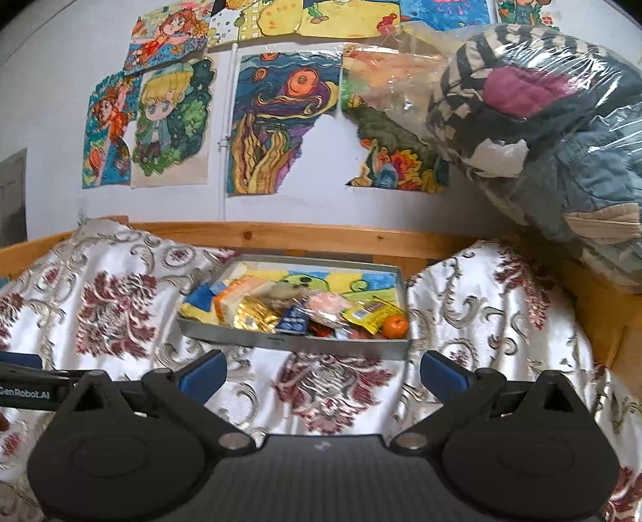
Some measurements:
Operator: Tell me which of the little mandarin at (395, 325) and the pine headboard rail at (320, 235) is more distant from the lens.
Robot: The pine headboard rail is the more distant one.
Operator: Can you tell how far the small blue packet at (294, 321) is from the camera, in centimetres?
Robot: Looks like 40.9 cm.
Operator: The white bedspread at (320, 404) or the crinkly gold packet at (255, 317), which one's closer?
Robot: The white bedspread is in front.
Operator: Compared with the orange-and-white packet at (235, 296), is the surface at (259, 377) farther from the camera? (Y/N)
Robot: N.
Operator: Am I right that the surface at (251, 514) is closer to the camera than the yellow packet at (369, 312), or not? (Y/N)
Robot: Y.
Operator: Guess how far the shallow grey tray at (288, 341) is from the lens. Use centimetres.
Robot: 39.7 cm from the camera.
